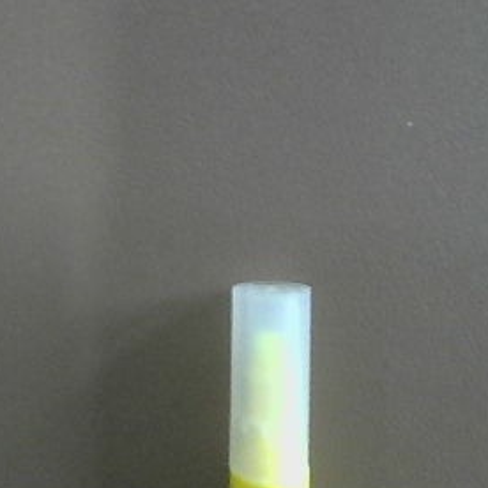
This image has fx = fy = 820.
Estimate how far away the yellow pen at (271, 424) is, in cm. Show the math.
Real size ≈ 1.5 cm
Opposite edges: (229, 424), (307, 424)
Size in the image = 307 − 229 = 78 px
Distance from the camera = focal length × real size ÷ size in the image = 820 × 1.5 ÷ 78 = 15.8 cm
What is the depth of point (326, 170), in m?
0.171
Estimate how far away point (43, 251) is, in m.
0.166
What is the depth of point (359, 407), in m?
0.170
